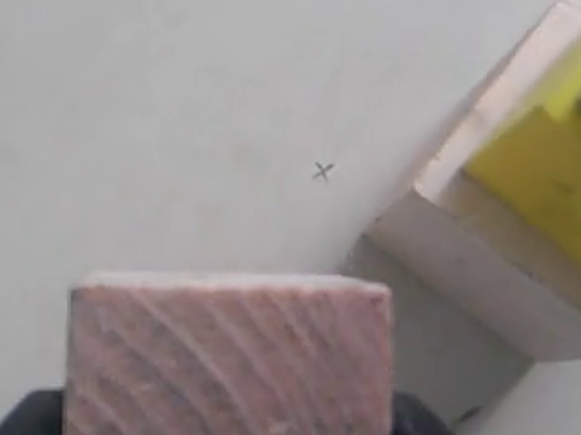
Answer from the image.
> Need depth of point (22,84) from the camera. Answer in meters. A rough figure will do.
0.34 m.
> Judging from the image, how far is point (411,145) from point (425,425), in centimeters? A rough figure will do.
25 cm.
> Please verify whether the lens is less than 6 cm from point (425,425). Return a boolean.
False
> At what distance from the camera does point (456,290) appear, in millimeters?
326 mm.
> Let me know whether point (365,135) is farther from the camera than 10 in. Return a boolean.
True
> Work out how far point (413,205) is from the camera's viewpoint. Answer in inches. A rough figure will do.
11 in.
